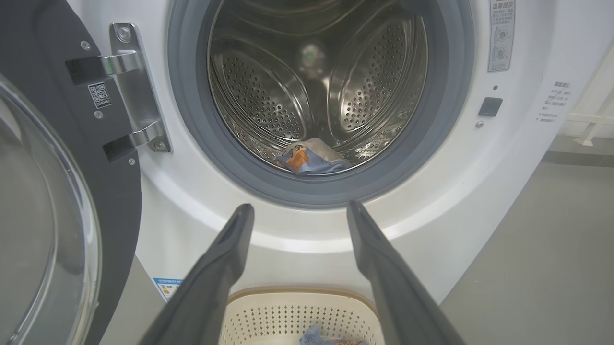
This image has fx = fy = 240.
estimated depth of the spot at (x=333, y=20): 0.498 m
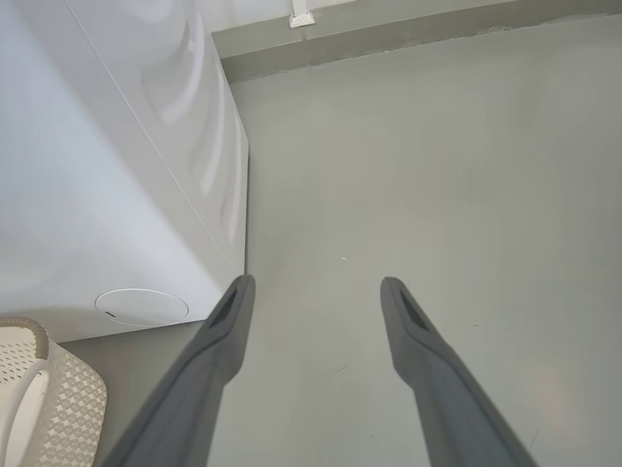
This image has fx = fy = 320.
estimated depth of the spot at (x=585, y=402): 0.312 m
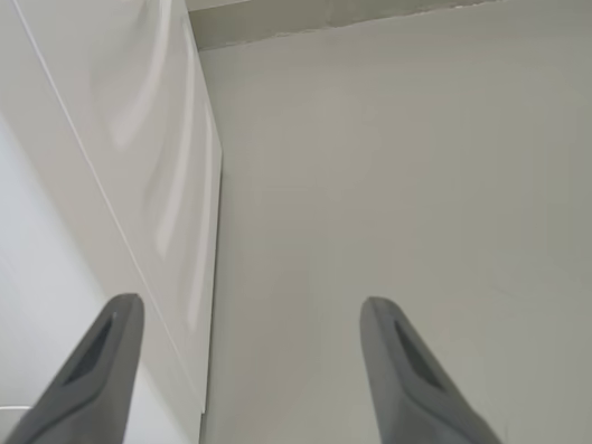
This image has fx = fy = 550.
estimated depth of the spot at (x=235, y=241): 0.590 m
